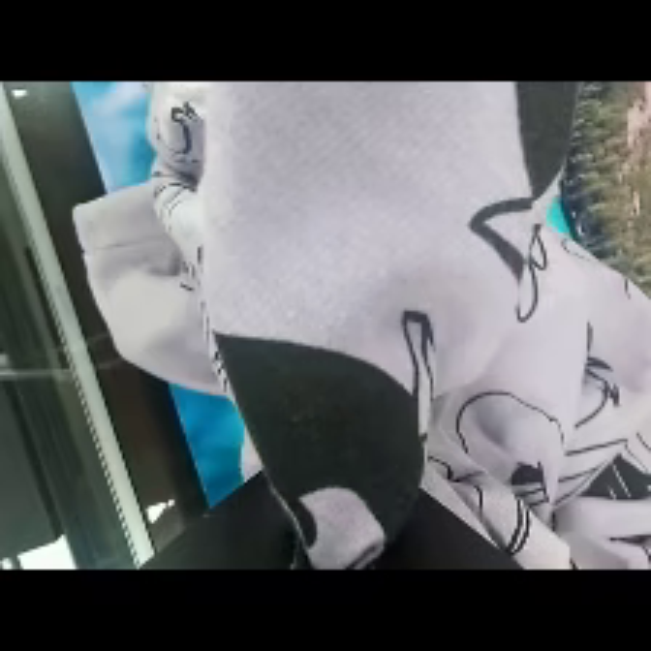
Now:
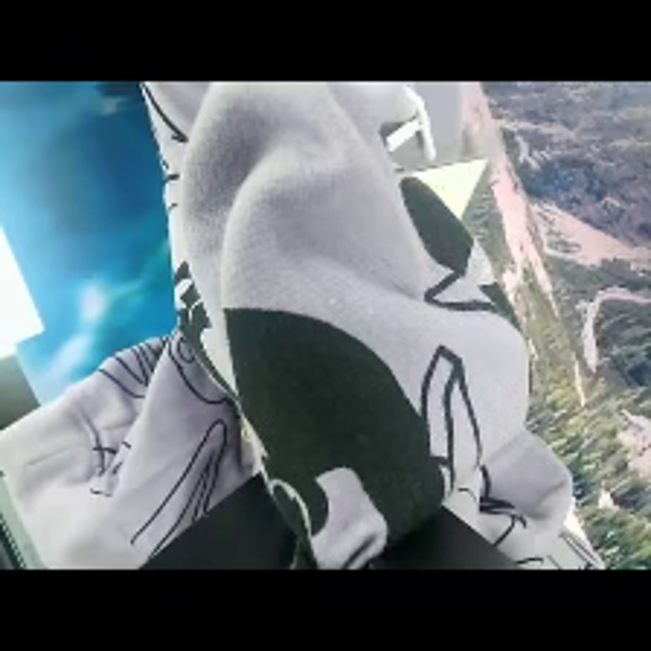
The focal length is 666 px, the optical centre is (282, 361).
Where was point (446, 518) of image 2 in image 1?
on the gripper
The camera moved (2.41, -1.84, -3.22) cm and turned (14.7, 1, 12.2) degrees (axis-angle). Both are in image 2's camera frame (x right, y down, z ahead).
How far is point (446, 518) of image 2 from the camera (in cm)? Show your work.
Match in image 1: it moves with the camera, so can't triangulate
Depth by eye ~ 11.9 cm
